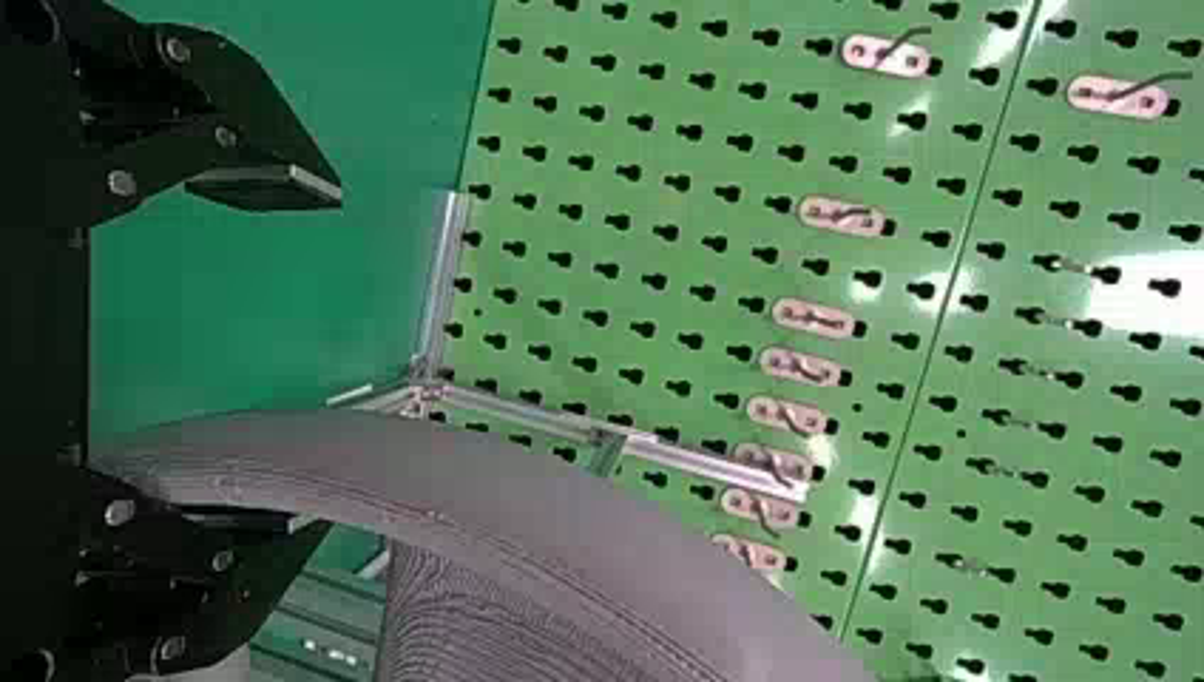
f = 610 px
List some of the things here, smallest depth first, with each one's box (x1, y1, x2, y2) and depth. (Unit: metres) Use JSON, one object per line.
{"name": "green pegboard", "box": [849, 3, 1204, 682], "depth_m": 0.567}
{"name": "metal pegboard hook", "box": [948, 557, 991, 577], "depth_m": 0.583}
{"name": "green pegboard", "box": [449, 0, 1028, 625], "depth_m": 0.596}

